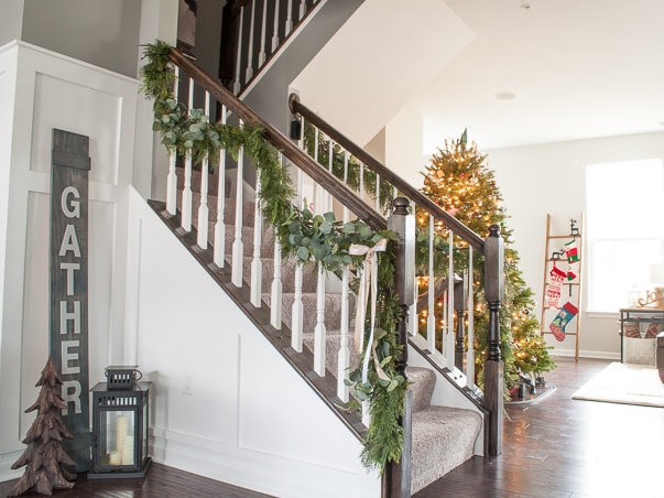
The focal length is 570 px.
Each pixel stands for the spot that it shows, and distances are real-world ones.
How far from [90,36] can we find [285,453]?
7.89 feet

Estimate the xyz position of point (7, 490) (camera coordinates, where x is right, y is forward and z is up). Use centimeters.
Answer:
(-143, 256, -106)

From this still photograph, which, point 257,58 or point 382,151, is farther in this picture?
point 382,151

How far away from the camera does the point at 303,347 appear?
8.59ft

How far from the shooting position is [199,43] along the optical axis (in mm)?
5420

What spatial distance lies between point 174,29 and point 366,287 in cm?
218

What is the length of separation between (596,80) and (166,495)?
5726 mm

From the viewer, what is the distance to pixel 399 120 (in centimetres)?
676

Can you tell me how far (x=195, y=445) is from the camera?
285 cm

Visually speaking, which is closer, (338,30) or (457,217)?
(338,30)

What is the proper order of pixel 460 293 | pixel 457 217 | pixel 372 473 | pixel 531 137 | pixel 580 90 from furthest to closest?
pixel 531 137
pixel 580 90
pixel 457 217
pixel 460 293
pixel 372 473

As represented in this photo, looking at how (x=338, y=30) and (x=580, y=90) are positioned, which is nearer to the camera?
(x=338, y=30)

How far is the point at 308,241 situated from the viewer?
2332mm

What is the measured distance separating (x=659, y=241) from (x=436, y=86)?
4033 millimetres

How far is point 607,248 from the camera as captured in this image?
8.20 metres

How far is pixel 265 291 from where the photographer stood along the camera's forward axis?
128 inches

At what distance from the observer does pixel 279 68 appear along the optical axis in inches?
168

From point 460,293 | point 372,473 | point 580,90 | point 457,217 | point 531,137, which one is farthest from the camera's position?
point 531,137

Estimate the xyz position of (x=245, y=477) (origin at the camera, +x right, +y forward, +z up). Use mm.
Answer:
(-396, 2633, -1042)

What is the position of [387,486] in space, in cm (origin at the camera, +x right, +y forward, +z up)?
(21, 223, -92)

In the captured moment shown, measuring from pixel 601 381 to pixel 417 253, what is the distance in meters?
3.70

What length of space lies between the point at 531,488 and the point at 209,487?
1.48 metres

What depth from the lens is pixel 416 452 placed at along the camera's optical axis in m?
2.57
